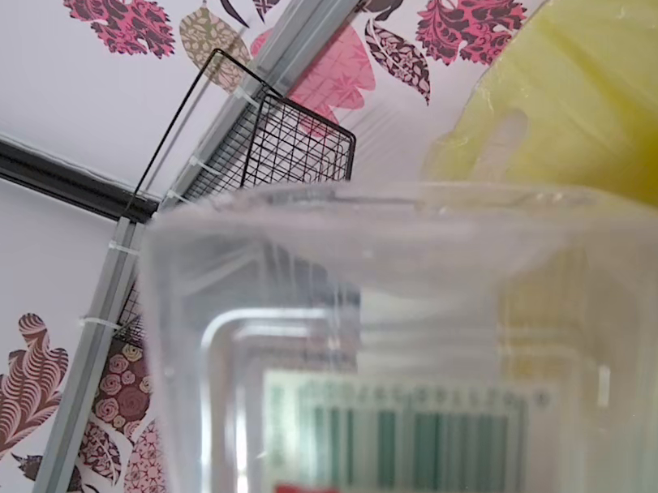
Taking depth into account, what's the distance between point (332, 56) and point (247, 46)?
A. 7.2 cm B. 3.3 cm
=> A
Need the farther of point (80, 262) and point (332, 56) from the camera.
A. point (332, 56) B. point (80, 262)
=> B
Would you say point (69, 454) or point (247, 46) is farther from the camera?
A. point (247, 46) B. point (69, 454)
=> B
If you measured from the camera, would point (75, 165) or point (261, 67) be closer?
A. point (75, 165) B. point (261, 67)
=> B
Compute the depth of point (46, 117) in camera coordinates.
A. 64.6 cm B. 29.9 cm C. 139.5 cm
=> A
